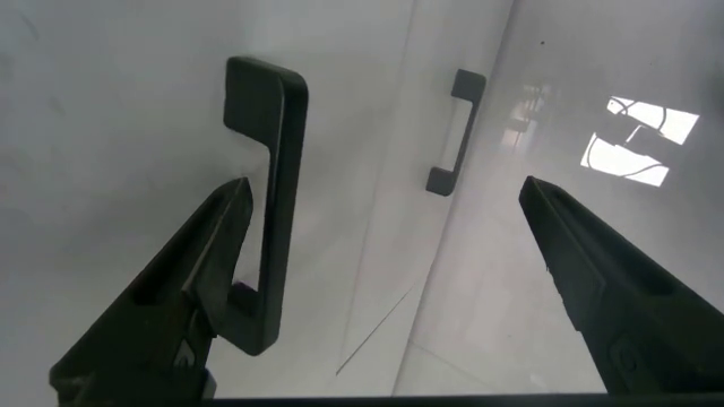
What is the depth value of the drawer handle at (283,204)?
0.128 meters.
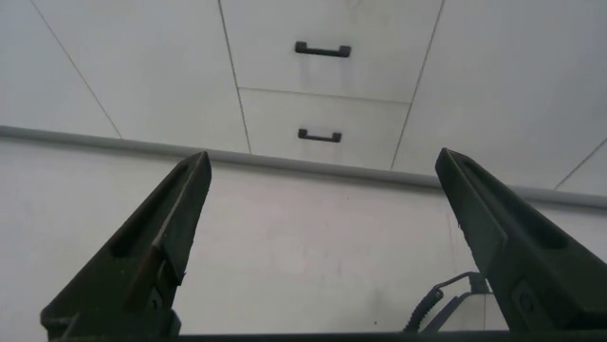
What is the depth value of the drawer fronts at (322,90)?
0.651 meters.
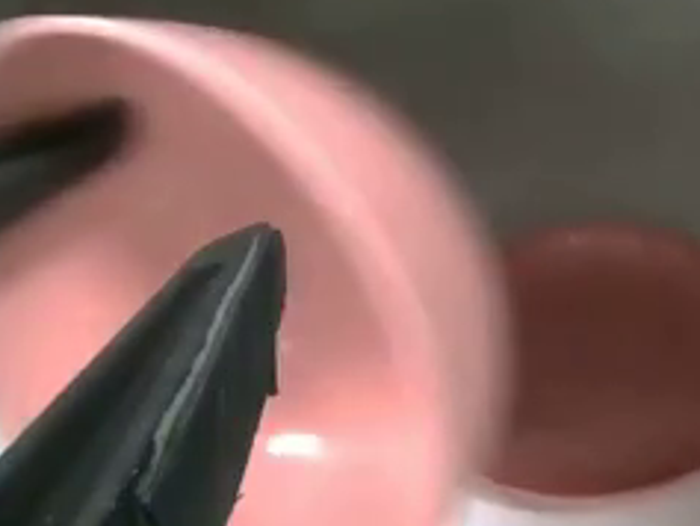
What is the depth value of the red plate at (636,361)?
0.418 meters.
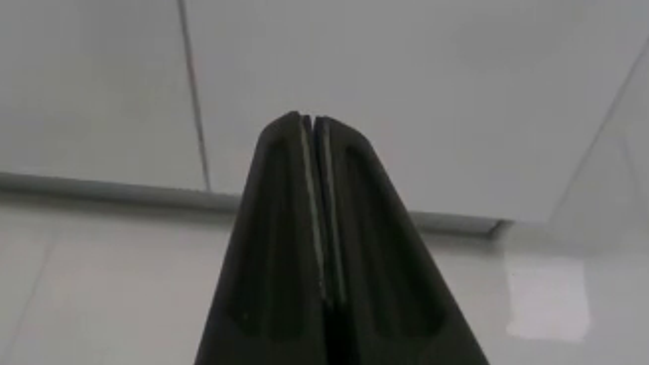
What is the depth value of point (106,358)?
0.740 meters.
